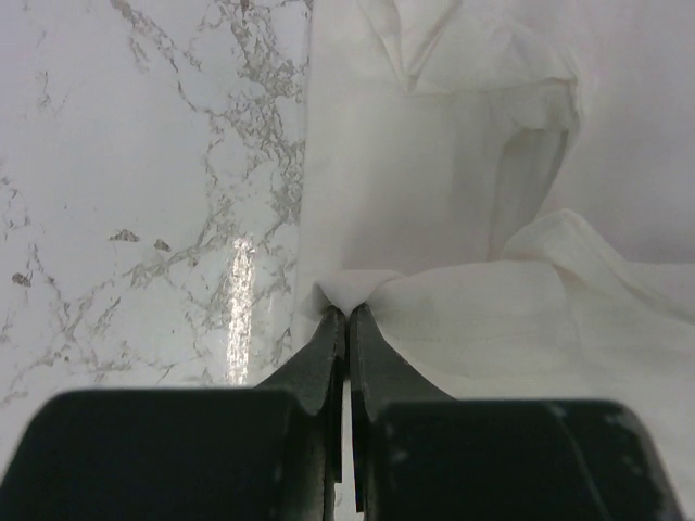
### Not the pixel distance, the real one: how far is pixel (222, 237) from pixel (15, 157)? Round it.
About 12 centimeters

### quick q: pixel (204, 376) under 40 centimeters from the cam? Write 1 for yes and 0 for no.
1

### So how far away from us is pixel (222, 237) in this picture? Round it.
About 23 centimeters

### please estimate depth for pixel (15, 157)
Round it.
About 22 centimeters

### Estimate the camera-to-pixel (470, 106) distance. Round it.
About 22 centimeters

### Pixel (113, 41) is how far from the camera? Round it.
About 22 centimeters

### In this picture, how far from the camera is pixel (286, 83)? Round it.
About 23 centimeters

